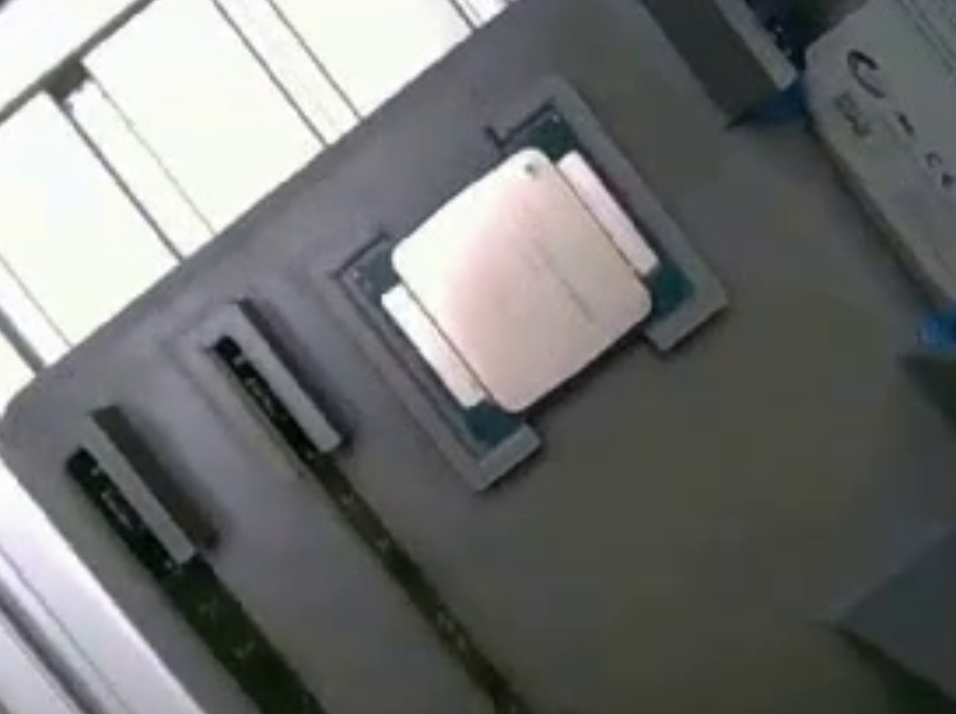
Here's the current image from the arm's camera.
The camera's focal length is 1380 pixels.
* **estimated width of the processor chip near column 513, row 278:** 4.3 cm
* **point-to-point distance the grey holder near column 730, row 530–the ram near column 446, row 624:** 6.3 cm
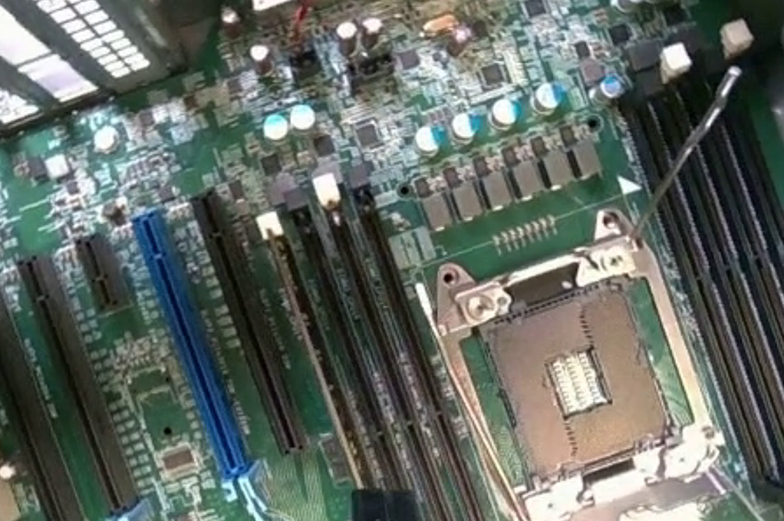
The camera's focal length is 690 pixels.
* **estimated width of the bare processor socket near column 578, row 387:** 7.5 cm
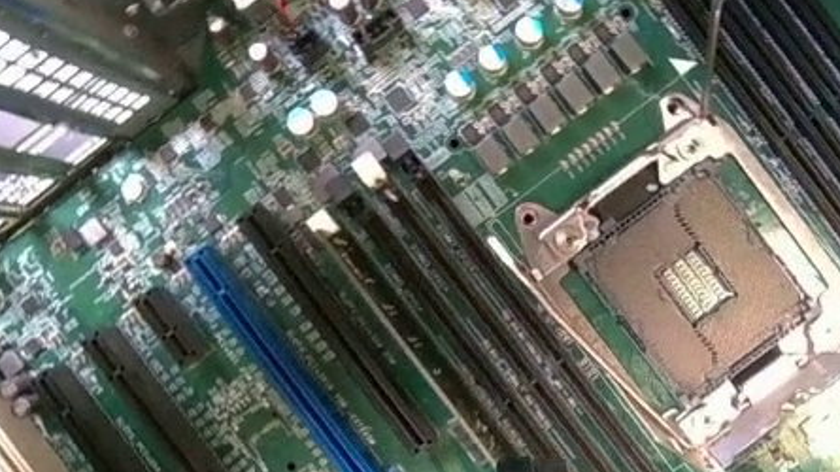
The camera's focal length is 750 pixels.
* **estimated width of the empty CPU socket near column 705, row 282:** 4.9 cm
